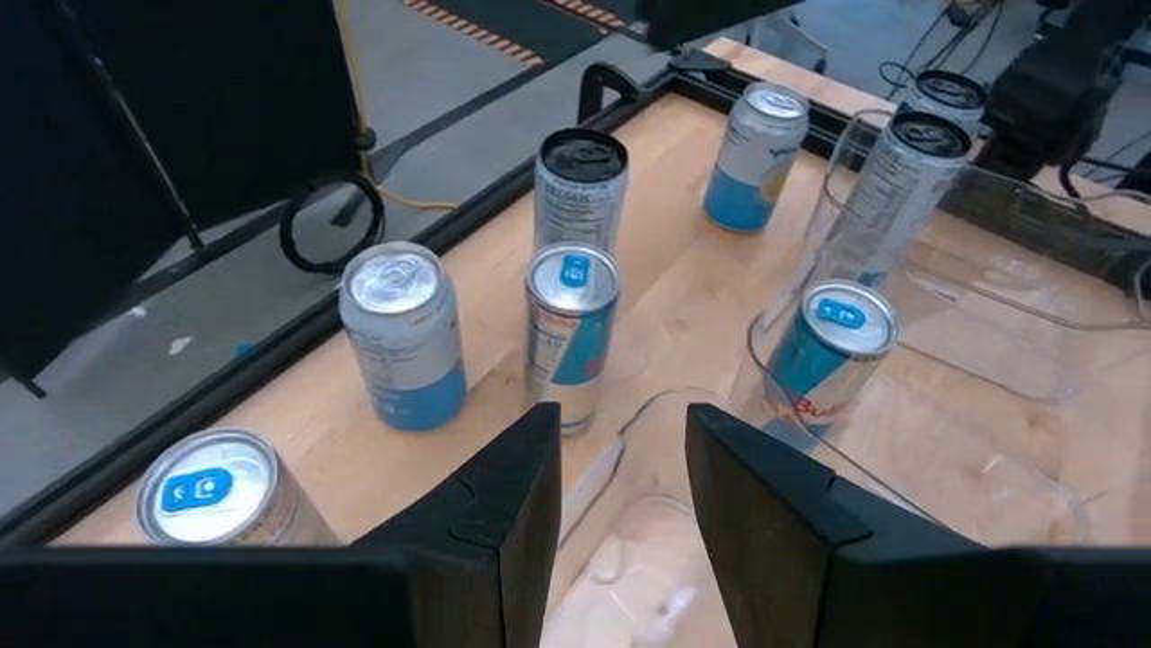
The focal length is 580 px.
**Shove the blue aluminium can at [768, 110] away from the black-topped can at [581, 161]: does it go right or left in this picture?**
right

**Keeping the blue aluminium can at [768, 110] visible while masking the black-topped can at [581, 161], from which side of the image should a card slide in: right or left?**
left

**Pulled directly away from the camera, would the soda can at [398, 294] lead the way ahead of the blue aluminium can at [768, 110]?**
no

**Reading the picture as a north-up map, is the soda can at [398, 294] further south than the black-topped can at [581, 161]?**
yes

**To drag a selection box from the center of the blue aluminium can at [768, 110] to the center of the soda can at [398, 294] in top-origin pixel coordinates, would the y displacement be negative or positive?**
positive

